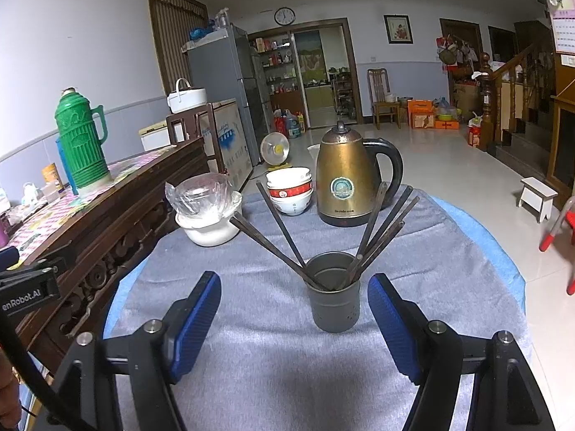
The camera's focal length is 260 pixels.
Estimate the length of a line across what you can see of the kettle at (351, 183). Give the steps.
Real span ≈ 22.1 cm
Endpoints: (333, 225), (371, 138)
Apparent span = √((371 - 333)² + (225 - 138)²) = 95 px
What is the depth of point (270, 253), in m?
0.558
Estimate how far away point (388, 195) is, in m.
0.595
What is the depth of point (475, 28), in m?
3.107
